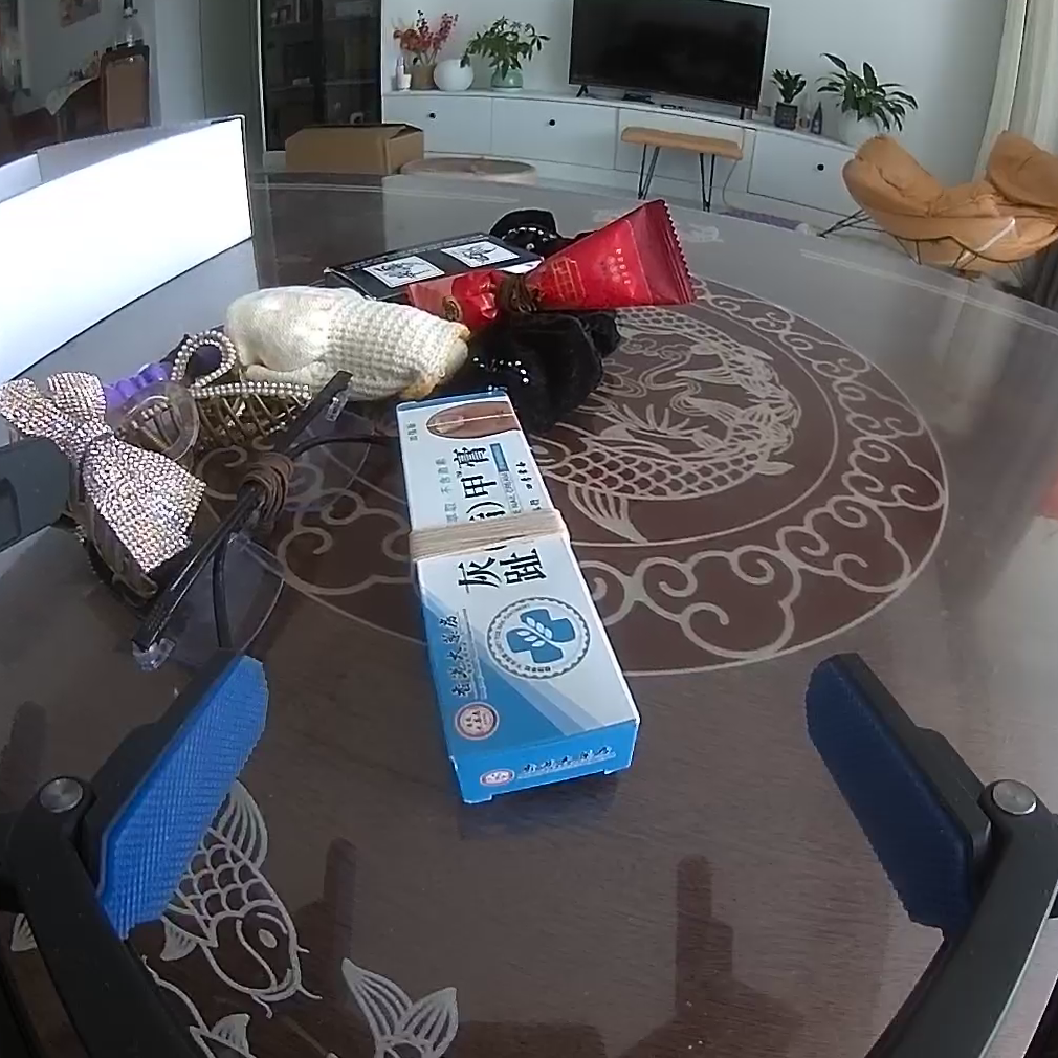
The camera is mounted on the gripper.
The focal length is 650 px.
Q: Determine the physical width of the blue-and-white box. Give it in centimetres. Just the number.
A: 4.2
Q: For this image, determine the depth of the blue-and-white box. Give it in centimetres. Just the number.
A: 16.3
